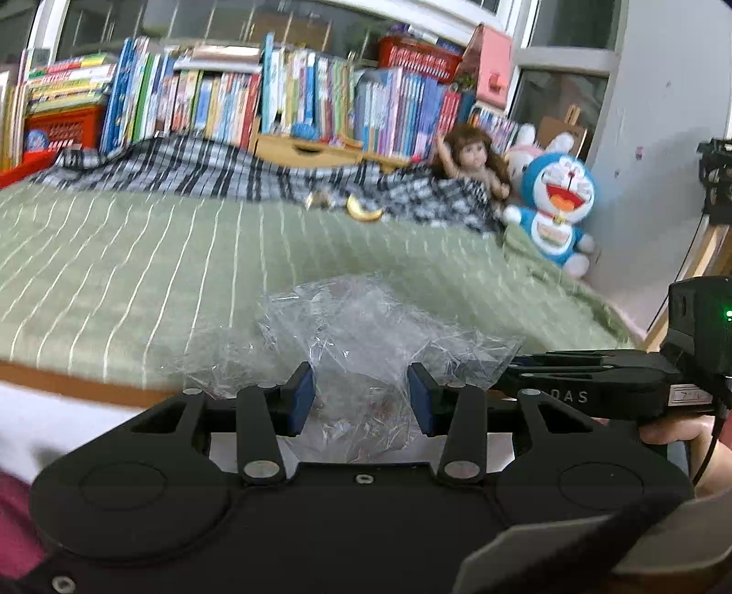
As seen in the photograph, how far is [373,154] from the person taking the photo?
2.560 ft

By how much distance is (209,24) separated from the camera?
70.2 centimetres

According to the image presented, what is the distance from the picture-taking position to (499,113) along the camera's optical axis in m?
0.797

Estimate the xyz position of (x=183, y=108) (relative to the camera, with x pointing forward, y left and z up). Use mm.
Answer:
(613, 404, 403)

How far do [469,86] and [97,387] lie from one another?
100.9 centimetres

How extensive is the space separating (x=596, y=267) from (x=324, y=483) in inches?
29.84

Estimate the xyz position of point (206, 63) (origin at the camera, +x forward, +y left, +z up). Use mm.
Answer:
(572, 345, 493)

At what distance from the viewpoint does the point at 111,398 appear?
0.178 meters

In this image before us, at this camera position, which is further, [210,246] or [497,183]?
[497,183]

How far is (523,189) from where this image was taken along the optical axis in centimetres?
64.3

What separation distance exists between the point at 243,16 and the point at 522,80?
893 millimetres

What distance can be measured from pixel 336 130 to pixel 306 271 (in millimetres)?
565

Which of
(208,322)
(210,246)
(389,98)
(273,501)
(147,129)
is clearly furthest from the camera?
(389,98)

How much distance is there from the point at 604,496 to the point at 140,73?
863mm

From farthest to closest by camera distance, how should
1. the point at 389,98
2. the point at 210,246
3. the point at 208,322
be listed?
the point at 389,98, the point at 210,246, the point at 208,322

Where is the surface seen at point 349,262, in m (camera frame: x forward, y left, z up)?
(0.403, 0.017, 0.031)

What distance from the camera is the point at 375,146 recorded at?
2.564ft

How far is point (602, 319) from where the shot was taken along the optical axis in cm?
42.7

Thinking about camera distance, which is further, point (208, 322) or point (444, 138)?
point (444, 138)

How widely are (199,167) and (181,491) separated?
733mm

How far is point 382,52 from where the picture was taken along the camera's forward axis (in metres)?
0.737

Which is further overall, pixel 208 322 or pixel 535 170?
pixel 535 170

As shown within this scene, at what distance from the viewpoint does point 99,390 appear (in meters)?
0.175
